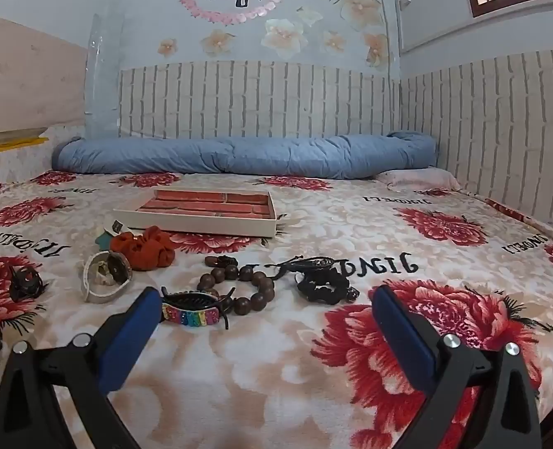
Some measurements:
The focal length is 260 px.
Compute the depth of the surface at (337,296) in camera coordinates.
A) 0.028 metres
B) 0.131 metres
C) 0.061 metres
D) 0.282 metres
D) 0.282 metres
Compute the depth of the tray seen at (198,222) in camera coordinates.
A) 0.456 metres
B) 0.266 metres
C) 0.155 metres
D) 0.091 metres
A) 0.456 metres
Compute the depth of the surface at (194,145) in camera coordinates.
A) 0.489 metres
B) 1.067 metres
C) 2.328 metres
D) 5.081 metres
B) 1.067 metres
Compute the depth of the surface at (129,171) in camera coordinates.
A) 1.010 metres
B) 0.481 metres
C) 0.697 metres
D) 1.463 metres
A) 1.010 metres
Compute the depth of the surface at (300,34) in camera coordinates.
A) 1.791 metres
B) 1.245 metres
B) 1.245 metres
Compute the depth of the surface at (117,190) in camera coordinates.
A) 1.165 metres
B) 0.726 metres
B) 0.726 metres
